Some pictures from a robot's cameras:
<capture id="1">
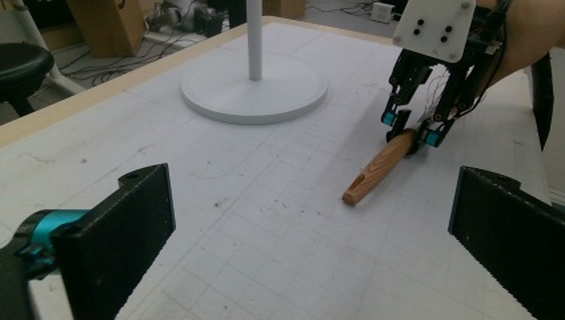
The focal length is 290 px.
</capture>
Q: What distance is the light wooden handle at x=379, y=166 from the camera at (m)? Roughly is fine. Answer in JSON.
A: {"result_m": 0.27}
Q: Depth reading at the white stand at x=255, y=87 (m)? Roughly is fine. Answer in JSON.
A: {"result_m": 0.40}
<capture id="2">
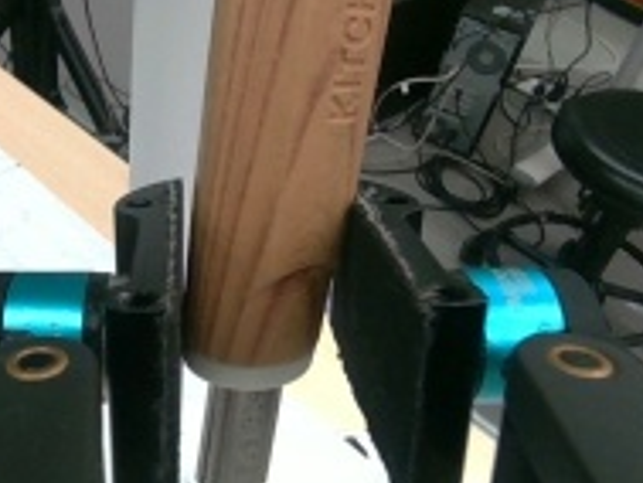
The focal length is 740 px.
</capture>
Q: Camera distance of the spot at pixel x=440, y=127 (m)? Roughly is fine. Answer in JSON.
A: {"result_m": 1.86}
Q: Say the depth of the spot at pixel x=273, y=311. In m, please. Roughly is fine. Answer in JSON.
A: {"result_m": 0.10}
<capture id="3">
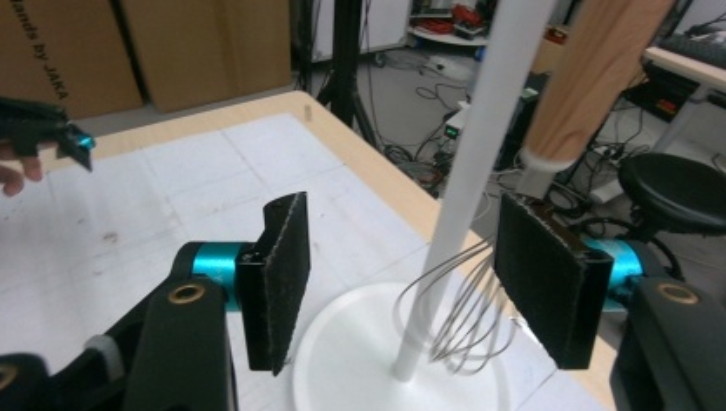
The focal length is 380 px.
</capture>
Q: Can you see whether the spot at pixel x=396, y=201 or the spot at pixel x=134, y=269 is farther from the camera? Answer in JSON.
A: {"result": "spot at pixel x=396, y=201"}
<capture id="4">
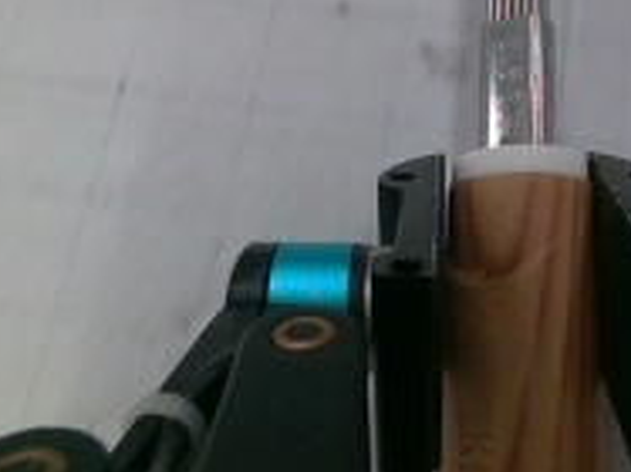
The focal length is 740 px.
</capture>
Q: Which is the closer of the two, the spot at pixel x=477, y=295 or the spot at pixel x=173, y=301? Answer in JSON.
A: {"result": "spot at pixel x=477, y=295"}
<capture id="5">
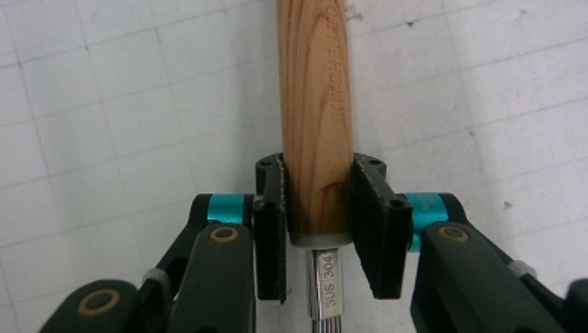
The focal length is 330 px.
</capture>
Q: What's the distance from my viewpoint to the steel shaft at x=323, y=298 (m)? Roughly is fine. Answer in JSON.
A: {"result_m": 0.08}
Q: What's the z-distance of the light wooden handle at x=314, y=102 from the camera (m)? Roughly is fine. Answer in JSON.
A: {"result_m": 0.08}
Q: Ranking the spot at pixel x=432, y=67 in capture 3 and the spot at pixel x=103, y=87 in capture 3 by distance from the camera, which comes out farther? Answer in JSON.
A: {"result": "spot at pixel x=432, y=67 in capture 3"}
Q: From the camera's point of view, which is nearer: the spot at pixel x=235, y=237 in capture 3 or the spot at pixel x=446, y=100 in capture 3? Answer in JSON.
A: {"result": "spot at pixel x=235, y=237 in capture 3"}
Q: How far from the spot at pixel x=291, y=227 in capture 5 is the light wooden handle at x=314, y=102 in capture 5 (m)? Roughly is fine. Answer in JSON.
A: {"result_m": 0.03}
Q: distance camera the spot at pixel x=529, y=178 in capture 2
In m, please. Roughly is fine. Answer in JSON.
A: {"result_m": 1.79}
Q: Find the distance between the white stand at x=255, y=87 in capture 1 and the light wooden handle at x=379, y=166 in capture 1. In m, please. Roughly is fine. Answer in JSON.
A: {"result_m": 0.21}
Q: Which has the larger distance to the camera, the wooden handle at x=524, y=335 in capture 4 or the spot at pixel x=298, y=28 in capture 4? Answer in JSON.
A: {"result": "spot at pixel x=298, y=28 in capture 4"}
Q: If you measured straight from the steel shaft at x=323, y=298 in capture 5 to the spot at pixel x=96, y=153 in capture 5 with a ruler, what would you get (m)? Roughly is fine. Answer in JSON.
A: {"result_m": 0.09}
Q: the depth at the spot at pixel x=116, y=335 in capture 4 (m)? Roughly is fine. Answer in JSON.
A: {"result_m": 0.12}
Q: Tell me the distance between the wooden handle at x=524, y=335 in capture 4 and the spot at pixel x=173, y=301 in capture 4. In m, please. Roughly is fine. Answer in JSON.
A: {"result_m": 0.06}
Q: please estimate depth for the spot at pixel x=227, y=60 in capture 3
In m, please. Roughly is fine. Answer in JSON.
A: {"result_m": 1.90}
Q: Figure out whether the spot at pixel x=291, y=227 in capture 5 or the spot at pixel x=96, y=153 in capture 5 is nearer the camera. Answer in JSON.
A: {"result": "spot at pixel x=291, y=227 in capture 5"}
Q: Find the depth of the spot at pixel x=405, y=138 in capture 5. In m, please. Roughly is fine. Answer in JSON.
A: {"result_m": 0.11}
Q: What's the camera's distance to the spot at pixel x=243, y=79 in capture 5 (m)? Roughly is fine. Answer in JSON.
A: {"result_m": 0.11}
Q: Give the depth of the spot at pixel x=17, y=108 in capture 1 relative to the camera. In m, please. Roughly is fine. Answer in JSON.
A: {"result_m": 1.01}
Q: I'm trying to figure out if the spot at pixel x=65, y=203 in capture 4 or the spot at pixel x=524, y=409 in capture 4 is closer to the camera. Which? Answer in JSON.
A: {"result": "spot at pixel x=524, y=409 in capture 4"}
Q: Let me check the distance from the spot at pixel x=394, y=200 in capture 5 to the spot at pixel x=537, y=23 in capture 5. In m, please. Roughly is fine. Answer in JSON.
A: {"result_m": 0.09}
